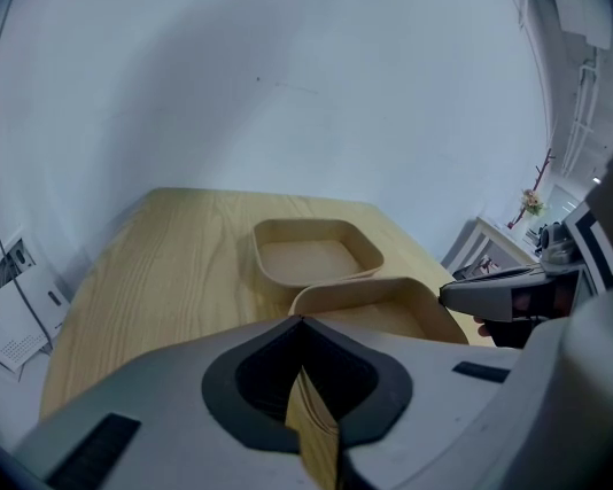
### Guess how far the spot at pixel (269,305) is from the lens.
Roughly 18.1 cm.

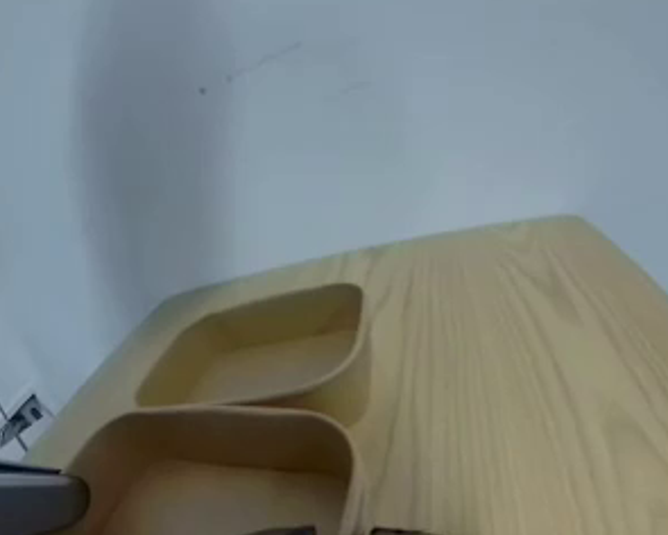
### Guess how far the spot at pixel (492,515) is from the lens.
Roughly 10.8 cm.

